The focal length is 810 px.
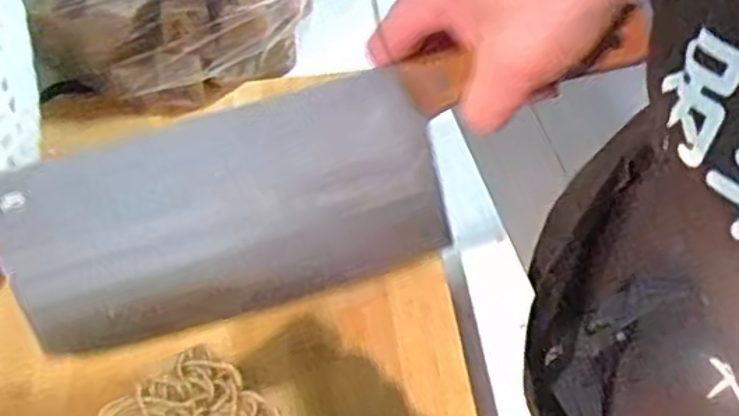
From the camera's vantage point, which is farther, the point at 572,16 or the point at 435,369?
the point at 435,369

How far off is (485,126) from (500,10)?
0.052m

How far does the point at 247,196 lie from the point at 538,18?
0.156 meters

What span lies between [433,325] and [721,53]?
30.0 cm

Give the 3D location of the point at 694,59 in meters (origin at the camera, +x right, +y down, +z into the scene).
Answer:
(0.075, -0.034, 0.185)

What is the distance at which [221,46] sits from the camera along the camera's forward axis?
1.704 feet

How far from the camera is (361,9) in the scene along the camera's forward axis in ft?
2.233

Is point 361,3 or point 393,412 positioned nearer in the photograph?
point 393,412

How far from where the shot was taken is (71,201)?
14.61 inches

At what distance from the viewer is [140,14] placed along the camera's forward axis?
495mm

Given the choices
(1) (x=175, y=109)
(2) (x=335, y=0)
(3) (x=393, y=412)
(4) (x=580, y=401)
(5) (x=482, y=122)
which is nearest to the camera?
(4) (x=580, y=401)

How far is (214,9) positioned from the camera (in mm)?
506

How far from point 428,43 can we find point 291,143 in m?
0.078

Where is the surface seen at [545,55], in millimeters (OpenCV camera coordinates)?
(75, -65, 344)

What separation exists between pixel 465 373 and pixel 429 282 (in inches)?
2.15

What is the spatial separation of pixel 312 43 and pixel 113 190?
348mm

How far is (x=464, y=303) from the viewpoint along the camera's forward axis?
470 millimetres

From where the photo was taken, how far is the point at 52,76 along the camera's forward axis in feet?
1.862

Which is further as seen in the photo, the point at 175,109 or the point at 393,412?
the point at 175,109

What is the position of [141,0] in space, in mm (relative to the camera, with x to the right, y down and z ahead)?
(-137, -125, 491)

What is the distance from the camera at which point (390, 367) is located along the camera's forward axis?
451 mm

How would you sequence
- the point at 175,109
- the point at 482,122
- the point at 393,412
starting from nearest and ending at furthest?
the point at 482,122
the point at 393,412
the point at 175,109

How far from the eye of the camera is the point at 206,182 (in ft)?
1.243
